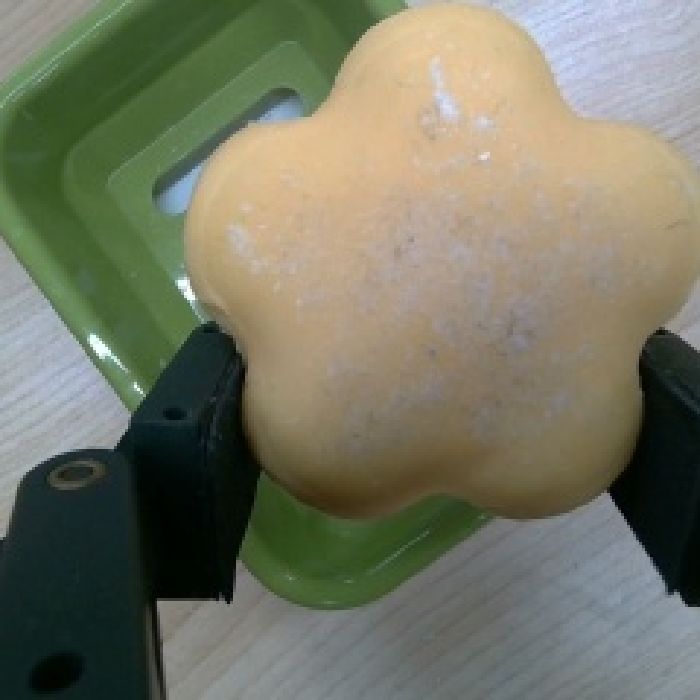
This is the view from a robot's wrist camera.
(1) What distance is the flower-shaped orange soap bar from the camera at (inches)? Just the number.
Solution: 2.9
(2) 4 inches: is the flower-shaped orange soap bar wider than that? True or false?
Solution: false
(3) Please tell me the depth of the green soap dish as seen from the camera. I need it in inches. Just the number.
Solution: 5.6
